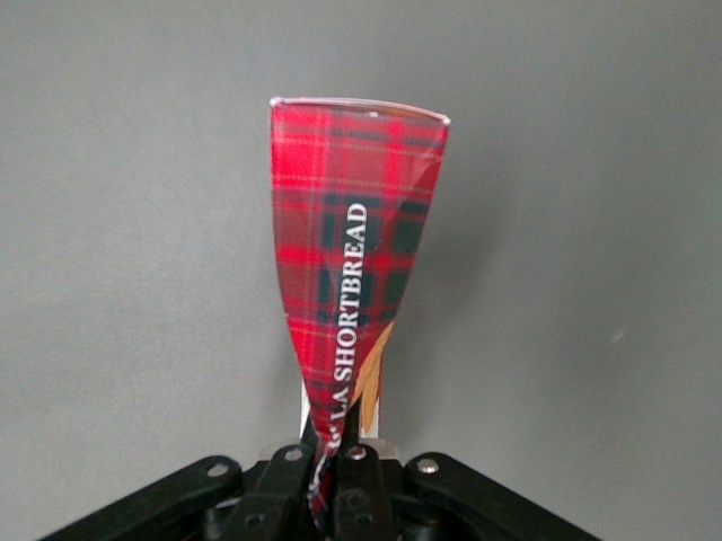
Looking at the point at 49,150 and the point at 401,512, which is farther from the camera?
the point at 49,150

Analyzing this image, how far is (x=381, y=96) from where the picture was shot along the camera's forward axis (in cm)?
25.6

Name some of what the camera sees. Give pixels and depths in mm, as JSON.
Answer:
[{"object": "box", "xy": [352, 237], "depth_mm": 104}]

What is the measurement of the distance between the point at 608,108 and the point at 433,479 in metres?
0.274

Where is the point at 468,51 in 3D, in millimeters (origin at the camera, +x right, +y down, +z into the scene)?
(62, -134, 260)

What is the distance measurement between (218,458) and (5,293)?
0.706 feet

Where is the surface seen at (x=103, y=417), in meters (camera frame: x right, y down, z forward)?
(-0.159, 0.086, 0.266)

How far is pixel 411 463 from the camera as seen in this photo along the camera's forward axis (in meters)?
0.110

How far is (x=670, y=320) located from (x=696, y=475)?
0.134 meters

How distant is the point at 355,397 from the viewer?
0.383 feet

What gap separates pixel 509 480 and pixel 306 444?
0.252 m

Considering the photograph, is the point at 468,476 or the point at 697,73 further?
the point at 697,73

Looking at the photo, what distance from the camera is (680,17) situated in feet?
0.905

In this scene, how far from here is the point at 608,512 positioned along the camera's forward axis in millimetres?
338

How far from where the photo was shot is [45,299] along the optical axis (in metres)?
0.249

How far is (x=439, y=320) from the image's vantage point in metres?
0.287

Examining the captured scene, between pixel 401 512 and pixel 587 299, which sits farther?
pixel 587 299

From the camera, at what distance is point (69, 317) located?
0.252m
